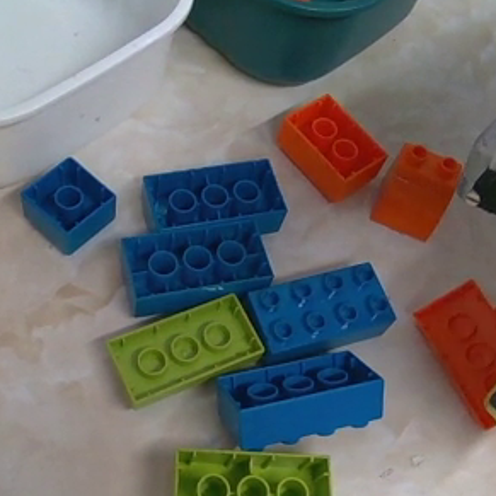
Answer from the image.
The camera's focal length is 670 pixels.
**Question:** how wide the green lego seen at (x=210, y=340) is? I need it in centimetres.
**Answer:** 3.2 centimetres

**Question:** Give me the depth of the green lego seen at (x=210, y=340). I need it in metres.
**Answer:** 0.300 metres

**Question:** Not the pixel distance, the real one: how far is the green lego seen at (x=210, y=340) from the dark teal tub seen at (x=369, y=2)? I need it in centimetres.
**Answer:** 18.4 centimetres

